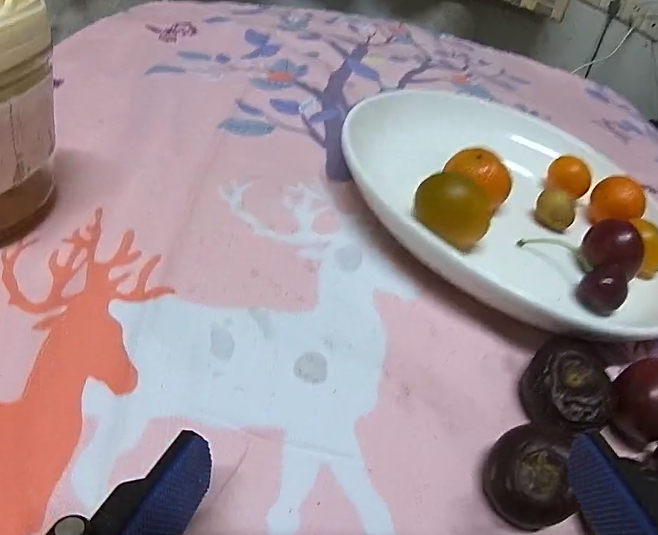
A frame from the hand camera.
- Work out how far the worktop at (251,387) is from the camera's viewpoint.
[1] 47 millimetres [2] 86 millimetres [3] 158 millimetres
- 3
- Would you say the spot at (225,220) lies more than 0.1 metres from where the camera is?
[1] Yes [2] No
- 1
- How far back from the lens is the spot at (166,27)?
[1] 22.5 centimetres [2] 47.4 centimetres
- 2
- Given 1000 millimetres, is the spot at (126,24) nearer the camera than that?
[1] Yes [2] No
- 1
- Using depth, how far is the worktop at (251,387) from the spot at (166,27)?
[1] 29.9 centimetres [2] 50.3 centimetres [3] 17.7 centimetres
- 2
